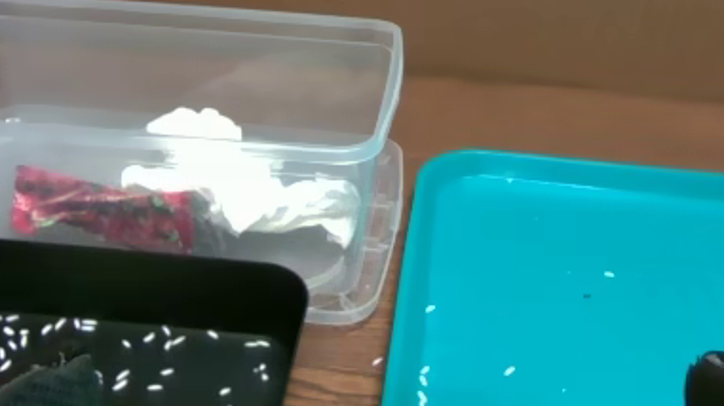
| further back: point [508, 344] or point [386, 186] | point [386, 186] |
| estimated depth of point [253, 350] (cm) | 31 |
| point [563, 126] vs point [61, 260] farther | point [563, 126] |
| greater camera distance (point [215, 84], point [348, 249]) | point [215, 84] |
